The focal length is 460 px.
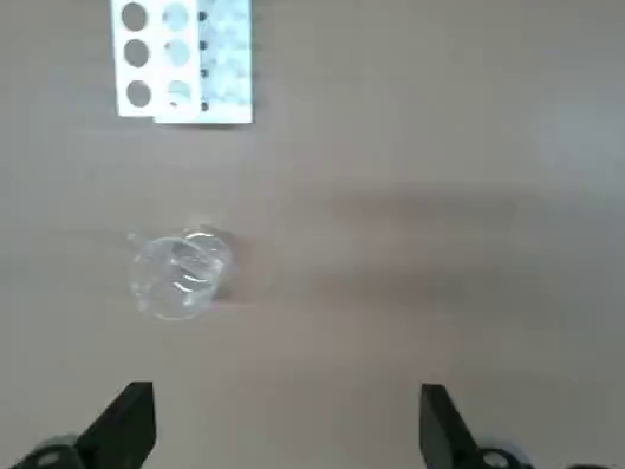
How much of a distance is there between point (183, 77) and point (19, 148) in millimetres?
237

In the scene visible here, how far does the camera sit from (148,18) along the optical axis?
37.7 cm

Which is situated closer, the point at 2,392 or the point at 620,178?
the point at 620,178

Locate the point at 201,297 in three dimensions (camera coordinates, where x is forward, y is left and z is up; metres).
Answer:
(0.514, 0.124, -0.070)

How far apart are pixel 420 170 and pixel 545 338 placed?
244 millimetres

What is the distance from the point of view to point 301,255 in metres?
0.509

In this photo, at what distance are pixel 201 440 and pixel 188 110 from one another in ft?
1.269

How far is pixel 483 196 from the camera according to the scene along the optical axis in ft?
1.630

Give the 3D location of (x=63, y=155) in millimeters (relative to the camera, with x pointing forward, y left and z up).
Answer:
(494, 269, 85)

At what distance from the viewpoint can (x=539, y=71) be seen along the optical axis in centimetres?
47.6

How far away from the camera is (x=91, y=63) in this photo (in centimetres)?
47.8

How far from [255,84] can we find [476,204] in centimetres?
26.9

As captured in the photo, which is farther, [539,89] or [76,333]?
[76,333]

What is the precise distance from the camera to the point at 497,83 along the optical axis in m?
0.478

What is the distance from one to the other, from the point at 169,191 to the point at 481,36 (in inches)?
14.40

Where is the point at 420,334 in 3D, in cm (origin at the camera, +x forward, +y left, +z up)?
(52.2, -12.3, -11.5)

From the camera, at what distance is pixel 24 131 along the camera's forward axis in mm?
490

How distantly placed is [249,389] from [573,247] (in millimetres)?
402

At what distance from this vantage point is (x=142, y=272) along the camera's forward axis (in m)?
0.514

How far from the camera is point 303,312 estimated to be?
20.44 inches

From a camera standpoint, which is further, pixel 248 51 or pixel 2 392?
pixel 2 392
